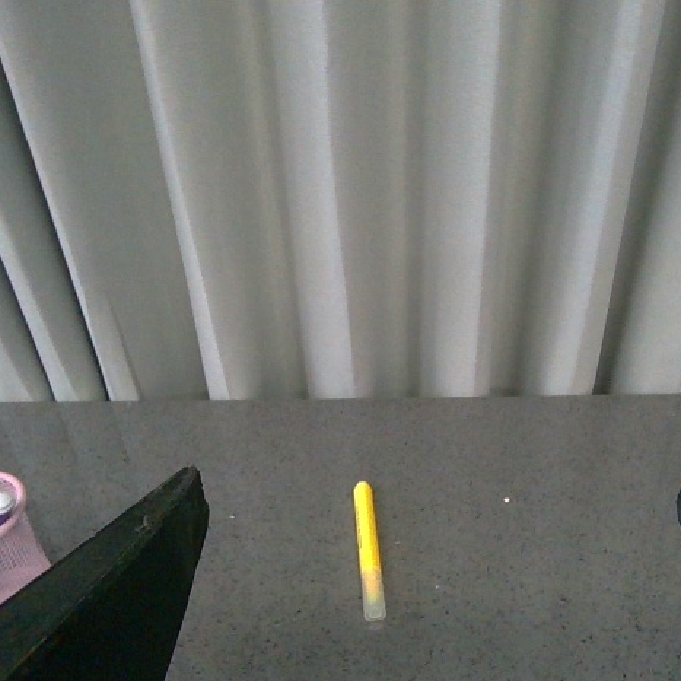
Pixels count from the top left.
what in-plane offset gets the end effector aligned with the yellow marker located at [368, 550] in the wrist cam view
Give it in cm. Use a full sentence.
The end effector points straight at the yellow marker located at [368, 550] after shifting 2.4 cm to the left and 28.9 cm down.
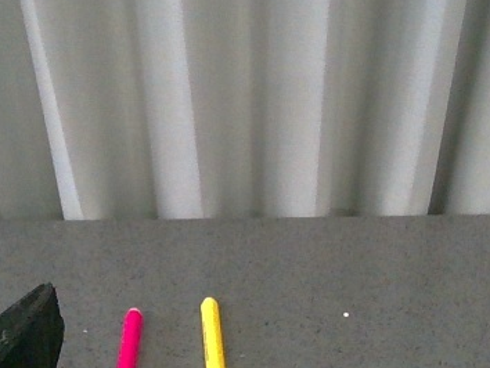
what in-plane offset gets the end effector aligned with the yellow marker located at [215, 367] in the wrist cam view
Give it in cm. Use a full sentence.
The end effector points straight at the yellow marker located at [215, 367] after shifting 2.4 cm to the left and 29.0 cm down.
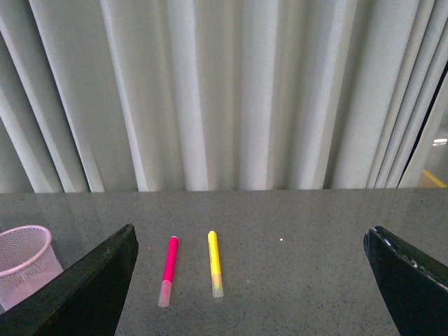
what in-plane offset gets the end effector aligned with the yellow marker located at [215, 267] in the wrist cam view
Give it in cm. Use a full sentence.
The end effector points straight at the yellow marker located at [215, 267] after shifting 2.4 cm to the left and 29.0 cm down.
